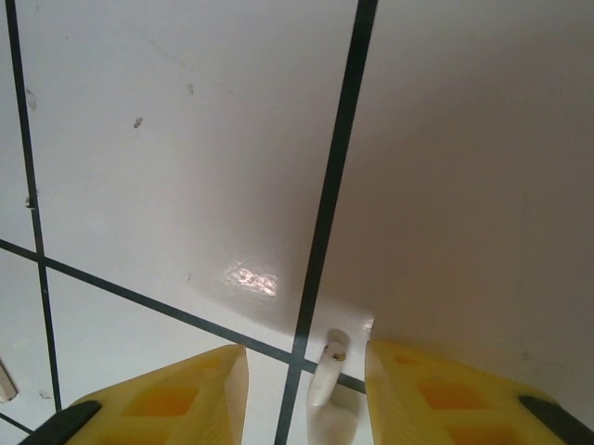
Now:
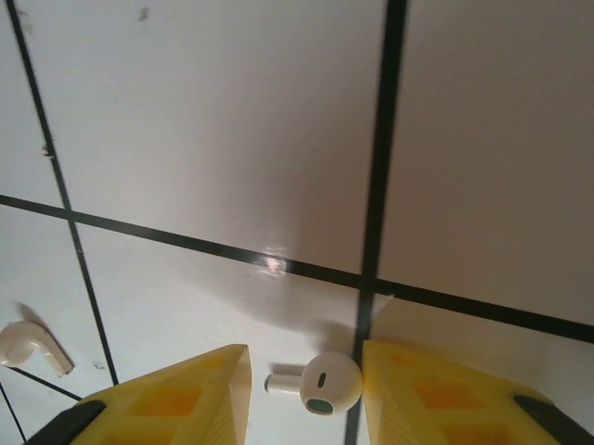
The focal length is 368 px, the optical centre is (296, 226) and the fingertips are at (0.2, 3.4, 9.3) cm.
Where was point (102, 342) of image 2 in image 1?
[52, 373]
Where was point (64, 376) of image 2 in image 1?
[6, 403]
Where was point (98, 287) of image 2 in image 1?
[57, 325]
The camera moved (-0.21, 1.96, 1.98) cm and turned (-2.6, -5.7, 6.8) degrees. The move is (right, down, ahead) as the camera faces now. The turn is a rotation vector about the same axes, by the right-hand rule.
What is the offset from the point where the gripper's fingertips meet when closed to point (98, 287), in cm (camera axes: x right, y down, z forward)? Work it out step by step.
In image 1: (57, 325)
Lens distortion: small
With the camera's turn undone = (57, 325) rotated by (2.6, 5.7, -6.8) degrees = (120, 326)
Shift in y = 326 - 287 = 39 px
Pixels from centre = 326 - 226 = 100 px
Depth = (focal length * move down - pixels from centre * move ahead) / shift = (368 * 1.96 - 100 * 1.98) / 39 = (721.28 - 198) / 39 = 523.28 / 39 = 13.4 cm
Right of the camera = (x - centre x) * depth / focal length = (98 - 296) * 13.4 / 368 = -7.2 cm
Down from the camera = (y - centre y) * depth / focal length = (287 - 226) * 13.4 / 368 = 2.2 cm
From the fingertips = (right, down, depth) - fingertips = (-7.2, 2.2, 13.4) - (0.2, 3.4, 9.3) = (-7.4, -1.2, 4.1) cm
Would the fingertips close on that exact spot? no
